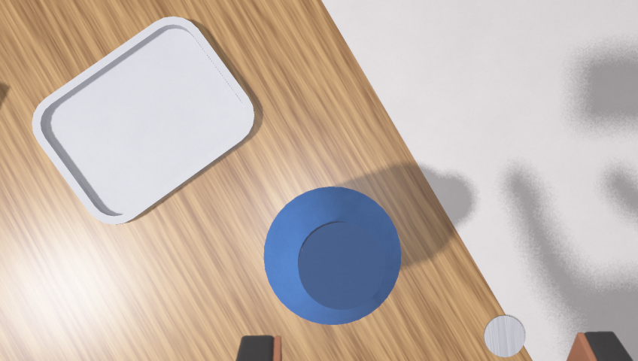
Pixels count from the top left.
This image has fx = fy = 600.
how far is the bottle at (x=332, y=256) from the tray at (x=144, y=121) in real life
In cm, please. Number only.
19.5
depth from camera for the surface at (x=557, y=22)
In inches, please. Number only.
14.7
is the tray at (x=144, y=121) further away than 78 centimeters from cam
Nope
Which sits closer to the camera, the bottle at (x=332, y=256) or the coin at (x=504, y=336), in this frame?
bottle
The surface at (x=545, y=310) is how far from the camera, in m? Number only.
0.363
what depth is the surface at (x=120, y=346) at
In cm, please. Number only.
35.1
